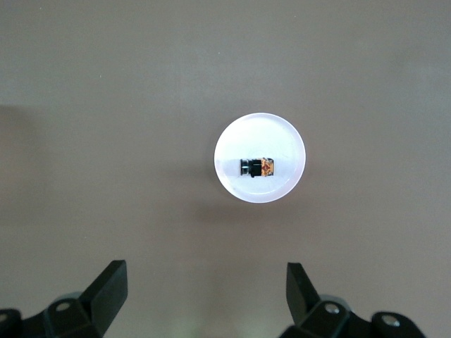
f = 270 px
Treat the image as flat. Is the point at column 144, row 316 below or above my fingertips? The point at column 144, row 316 appears below the fingertips in the image.
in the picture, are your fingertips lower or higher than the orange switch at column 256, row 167 The fingertips are lower in the picture.
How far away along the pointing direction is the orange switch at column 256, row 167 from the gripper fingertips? Close to 39 centimeters.
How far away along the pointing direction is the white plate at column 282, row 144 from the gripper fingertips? Close to 41 centimeters.
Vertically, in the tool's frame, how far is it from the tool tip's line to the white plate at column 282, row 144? 7 centimeters up.
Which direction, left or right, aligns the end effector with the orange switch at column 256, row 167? That's right.
